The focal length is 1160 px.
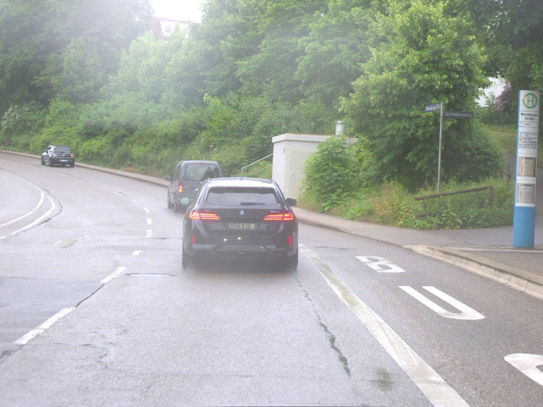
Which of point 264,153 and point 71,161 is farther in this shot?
point 71,161

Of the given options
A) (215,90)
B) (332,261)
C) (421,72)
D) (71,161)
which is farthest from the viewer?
(71,161)

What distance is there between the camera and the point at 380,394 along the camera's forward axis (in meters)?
8.43

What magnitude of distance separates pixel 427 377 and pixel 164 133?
6707cm

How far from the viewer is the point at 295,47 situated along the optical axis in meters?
64.9

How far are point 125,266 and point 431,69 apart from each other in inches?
723

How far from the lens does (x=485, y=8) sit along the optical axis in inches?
909

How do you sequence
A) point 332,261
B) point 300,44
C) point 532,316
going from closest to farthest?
point 532,316 < point 332,261 < point 300,44

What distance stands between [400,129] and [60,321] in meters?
25.3

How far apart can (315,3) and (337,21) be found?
6470mm

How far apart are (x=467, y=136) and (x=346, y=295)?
74.3ft

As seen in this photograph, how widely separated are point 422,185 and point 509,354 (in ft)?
92.0

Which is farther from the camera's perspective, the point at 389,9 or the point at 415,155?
the point at 389,9

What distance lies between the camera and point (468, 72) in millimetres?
36490

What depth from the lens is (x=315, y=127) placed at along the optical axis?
183ft

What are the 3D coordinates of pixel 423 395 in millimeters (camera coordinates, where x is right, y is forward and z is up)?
(1116, 8532, -1401)

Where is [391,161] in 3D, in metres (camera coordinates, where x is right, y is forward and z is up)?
(3.86, 37.35, 1.33)

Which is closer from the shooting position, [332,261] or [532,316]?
[532,316]

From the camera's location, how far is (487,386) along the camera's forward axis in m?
8.86

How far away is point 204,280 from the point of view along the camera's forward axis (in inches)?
699

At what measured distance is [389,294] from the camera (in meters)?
15.9

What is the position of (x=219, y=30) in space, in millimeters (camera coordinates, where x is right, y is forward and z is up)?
(-3381, 75632, 11185)

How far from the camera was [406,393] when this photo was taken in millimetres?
8532
